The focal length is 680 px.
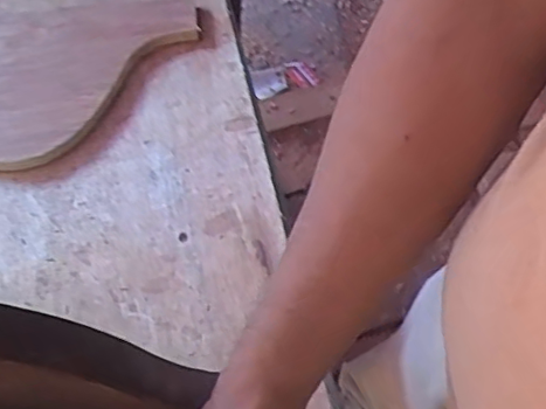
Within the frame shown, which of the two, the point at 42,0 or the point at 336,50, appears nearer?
the point at 42,0

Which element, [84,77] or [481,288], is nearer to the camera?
[481,288]

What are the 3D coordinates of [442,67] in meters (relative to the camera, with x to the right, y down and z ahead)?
(0.073, -0.059, 0.295)

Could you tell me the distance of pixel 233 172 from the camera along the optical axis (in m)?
0.581

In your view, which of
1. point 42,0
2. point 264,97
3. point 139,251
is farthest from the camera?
point 264,97

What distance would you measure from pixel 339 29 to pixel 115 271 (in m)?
1.170

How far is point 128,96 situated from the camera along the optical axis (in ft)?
2.020

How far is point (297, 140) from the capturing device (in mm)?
1415

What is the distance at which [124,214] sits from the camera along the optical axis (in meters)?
0.563

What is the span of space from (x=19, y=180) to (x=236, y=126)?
0.631 feet

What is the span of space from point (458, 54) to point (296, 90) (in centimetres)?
119.9

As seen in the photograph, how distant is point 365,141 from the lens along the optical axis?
314 mm

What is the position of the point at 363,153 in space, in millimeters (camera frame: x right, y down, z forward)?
(41, -23, 314)

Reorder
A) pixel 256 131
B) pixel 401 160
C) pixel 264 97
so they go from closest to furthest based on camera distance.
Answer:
pixel 401 160 < pixel 256 131 < pixel 264 97

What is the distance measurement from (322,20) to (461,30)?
1.348 m

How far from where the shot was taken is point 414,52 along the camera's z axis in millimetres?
299

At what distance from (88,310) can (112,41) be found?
0.257 metres

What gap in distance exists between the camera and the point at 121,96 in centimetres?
61.5

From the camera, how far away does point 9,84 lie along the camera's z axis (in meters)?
0.604

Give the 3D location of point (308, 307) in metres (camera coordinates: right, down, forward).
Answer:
(0.017, 0.049, 0.326)

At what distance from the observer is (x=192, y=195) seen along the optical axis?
1.885 feet

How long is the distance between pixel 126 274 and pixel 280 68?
104.9 cm

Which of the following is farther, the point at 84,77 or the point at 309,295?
the point at 84,77
